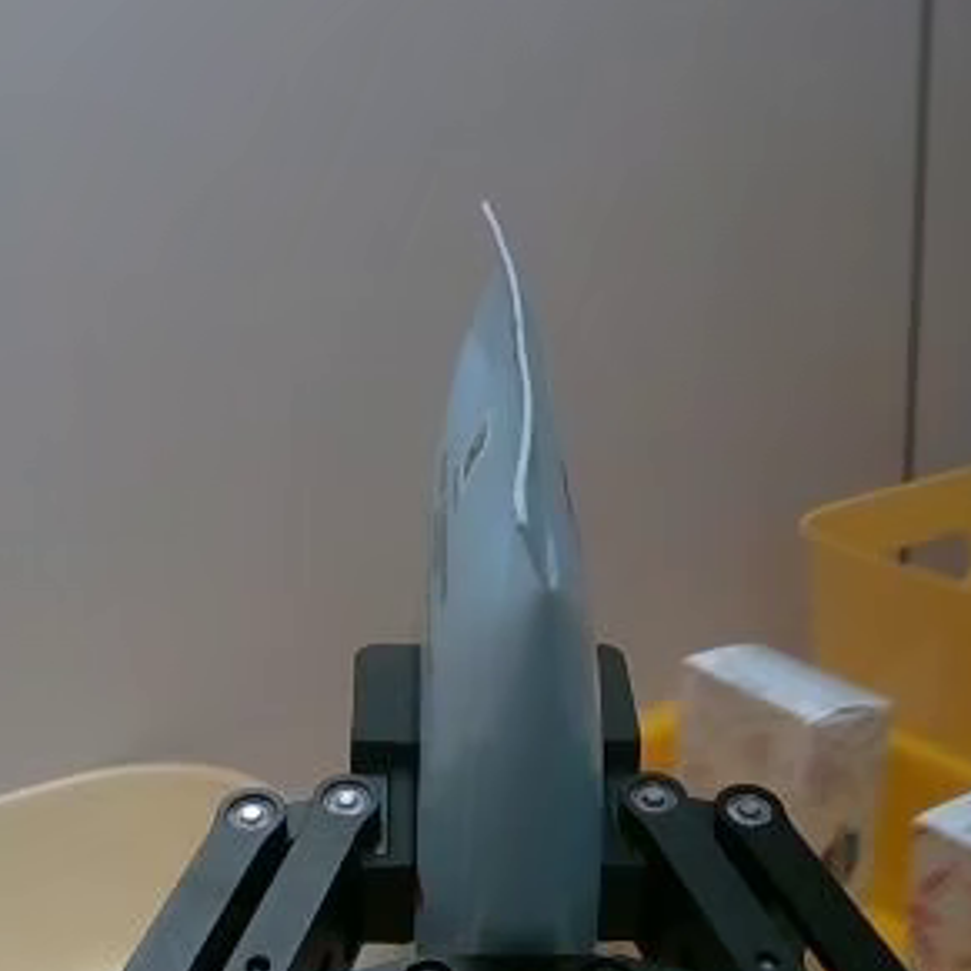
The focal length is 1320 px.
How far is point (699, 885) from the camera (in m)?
0.150
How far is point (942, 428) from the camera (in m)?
0.665
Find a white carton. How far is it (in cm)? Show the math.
Position in the image: (769, 719)
Edge pixels: (679, 708), (876, 798)
Apparent span = √((876 - 679)² + (798 - 708)²) = 217 px
Physical span ≈ 6.9 cm
Distance = focal length × physical span / apparent span = 1320 × 6.9 / 217 = 42.0 cm
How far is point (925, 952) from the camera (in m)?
0.350
